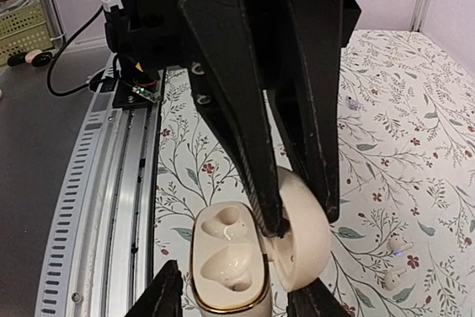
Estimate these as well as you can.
**Using only one horizontal arrow key, which one, left or right, walks a crosshair from the lid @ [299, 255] onto the earbud @ [392, 277]?
1) left
2) right**
2

**Which of the lid or the earbud @ [392, 277] could a straight wire from the camera reach only using the longer length?
1) the lid
2) the earbud**
2

**Would the lid lead if the earbud @ [392, 277] and the lid got reeled in toward the camera together?
1) yes
2) no**
1

**Reading the image from its right edge, does the lid come later than the earbud @ [392, 277]?
1) yes
2) no**
1

